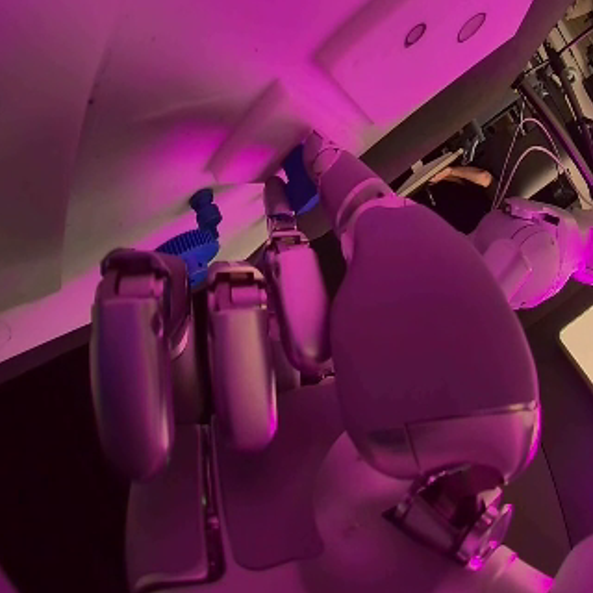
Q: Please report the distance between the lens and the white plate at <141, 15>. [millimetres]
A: Roughly 36 millimetres
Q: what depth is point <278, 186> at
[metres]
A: Roughly 0.133 metres
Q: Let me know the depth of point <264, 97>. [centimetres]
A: Roughly 8.5 centimetres
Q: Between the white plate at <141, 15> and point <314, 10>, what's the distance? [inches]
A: Roughly 2.1 inches
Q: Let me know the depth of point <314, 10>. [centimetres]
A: Roughly 5.8 centimetres
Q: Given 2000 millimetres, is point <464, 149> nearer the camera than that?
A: Yep
